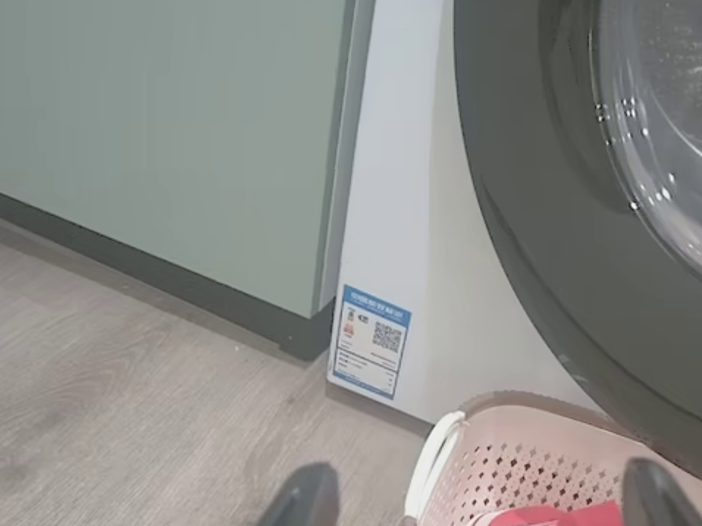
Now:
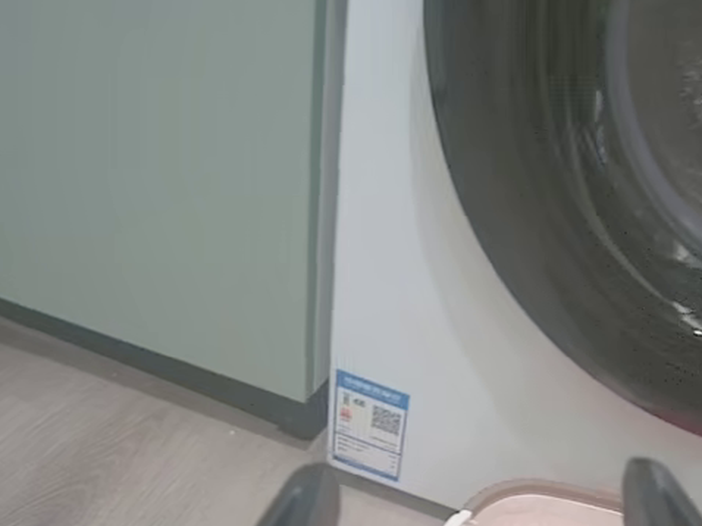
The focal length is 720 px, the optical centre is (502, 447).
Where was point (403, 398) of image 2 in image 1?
[404, 316]
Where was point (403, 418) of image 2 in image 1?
[403, 335]
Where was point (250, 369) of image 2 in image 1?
[261, 282]
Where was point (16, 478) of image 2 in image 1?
[30, 371]
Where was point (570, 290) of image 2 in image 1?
[570, 210]
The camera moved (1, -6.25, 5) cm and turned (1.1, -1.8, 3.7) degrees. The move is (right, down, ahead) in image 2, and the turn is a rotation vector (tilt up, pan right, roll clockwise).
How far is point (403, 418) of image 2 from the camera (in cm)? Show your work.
In image 1: (403, 335)
Lens distortion: small
Without the rotation = (403, 335) rotated by (-1.1, 1.8, -3.7) degrees = (420, 355)
Disparity in y = 355 - 418 = -63 px
Pixels from centre = 355 - 447 = -92 px
Depth = (focal length · move down - pixels from centre · move ahead) / disparity = (720 · (-6.25) - (-92) · 5) / (-63) = (-4500 - (-460)) / (-63) = -4040 / (-63) = 64.1 cm
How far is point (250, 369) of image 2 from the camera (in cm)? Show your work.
In image 1: (261, 282)
Lens distortion: small
Without the rotation = (261, 282) rotated by (-1.1, 1.8, -3.7) degrees = (277, 313)
Disparity in y = 313 - 369 = -56 px
Pixels from centre = 313 - 447 = -134 px
Depth = (focal length · move down - pixels from centre · move ahead) / disparity = (720 · (-6.25) - (-134) · 5) / (-56) = (-4500 - (-670)) / (-56) = -3830 / (-56) = 68.4 cm
